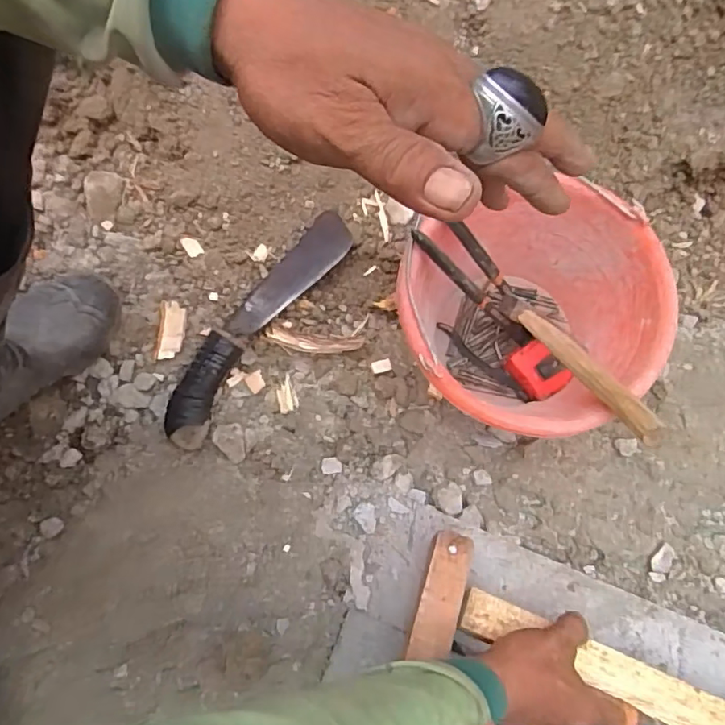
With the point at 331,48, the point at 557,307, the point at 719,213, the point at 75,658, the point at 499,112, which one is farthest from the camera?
the point at 719,213

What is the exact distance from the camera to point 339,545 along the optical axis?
556 millimetres

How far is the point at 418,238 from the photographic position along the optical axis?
19.32 inches

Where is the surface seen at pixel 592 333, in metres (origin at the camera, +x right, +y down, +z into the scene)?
(0.255, -0.032, 0.605)

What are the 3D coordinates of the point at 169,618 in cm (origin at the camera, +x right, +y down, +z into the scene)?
(-18.8, 24.9, 53.1)

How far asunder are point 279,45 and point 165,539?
0.496 metres

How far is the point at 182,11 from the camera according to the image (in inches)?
8.10

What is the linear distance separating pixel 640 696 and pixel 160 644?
43.0 cm

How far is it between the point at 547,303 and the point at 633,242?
0.144m

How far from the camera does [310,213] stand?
67.4 cm

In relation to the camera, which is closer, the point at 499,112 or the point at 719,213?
the point at 499,112

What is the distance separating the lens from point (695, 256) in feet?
2.316

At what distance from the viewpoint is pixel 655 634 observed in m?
0.533

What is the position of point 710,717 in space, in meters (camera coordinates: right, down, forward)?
(0.289, 0.295, 0.455)

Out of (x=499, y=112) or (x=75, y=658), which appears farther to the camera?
(x=75, y=658)

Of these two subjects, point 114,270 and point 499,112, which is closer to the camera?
point 499,112

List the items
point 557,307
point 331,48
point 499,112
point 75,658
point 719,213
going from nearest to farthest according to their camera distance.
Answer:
1. point 331,48
2. point 499,112
3. point 75,658
4. point 557,307
5. point 719,213

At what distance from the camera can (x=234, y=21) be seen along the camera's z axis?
0.205m

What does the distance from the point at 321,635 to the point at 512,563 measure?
0.204 m

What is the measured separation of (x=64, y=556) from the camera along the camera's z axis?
55.0cm

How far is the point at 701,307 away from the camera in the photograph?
678 millimetres

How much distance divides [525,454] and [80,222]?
1.929ft

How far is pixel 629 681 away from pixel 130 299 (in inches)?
25.30
